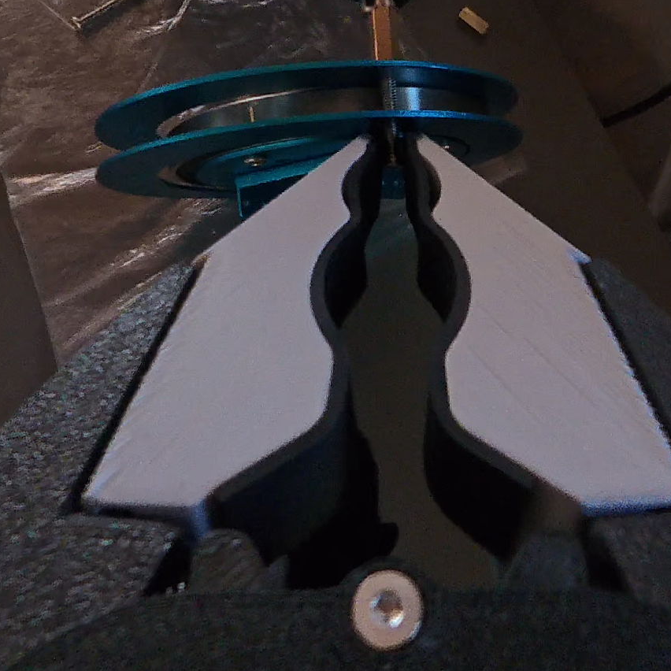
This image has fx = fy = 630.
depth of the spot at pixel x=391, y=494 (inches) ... 8.7
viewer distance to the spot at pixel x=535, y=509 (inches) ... 2.7
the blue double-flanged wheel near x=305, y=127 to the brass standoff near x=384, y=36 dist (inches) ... 1.3
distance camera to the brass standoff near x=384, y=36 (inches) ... 5.4
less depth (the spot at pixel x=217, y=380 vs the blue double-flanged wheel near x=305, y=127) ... spot at pixel x=217, y=380
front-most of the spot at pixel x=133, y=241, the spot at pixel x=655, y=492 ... spot at pixel x=655, y=492
